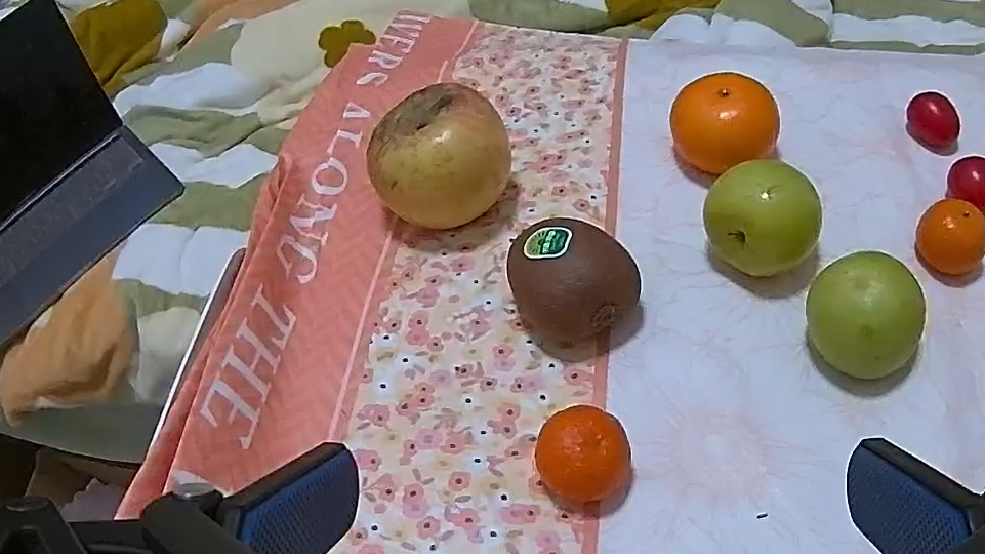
### Any idea how wide the kiwi located at (571, 275) is?
A: 5 cm
B: 9 cm
A

### The kiwi located at (571, 275) and the laptop located at (7, 155): which is further from the camera?
A: the kiwi
B: the laptop
B

